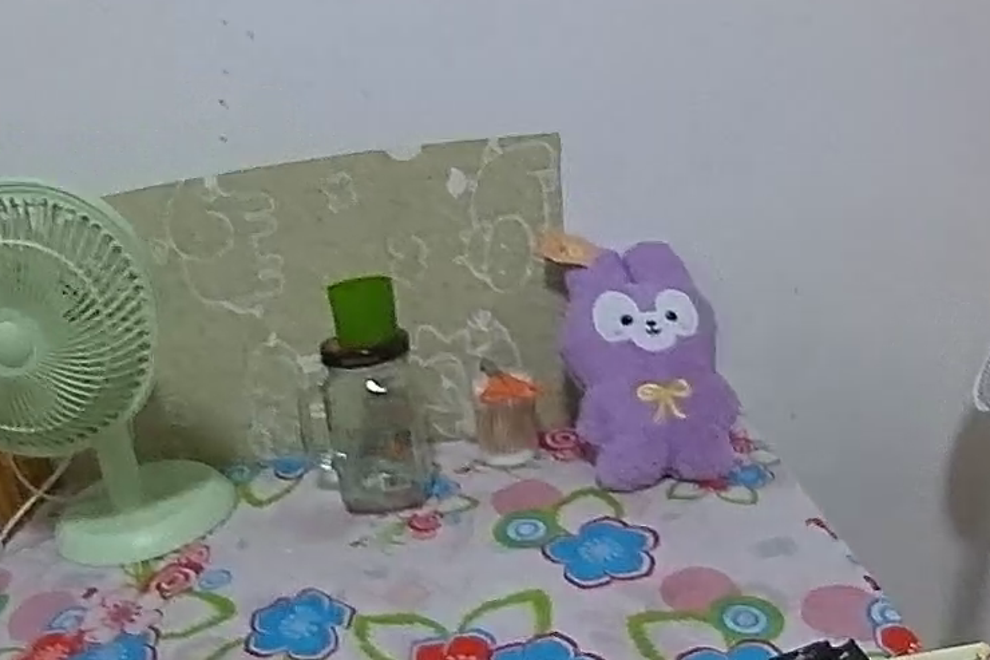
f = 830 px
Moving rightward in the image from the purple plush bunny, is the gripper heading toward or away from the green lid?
Away from
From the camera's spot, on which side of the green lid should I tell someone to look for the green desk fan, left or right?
Left
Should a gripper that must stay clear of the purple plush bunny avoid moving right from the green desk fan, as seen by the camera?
Yes
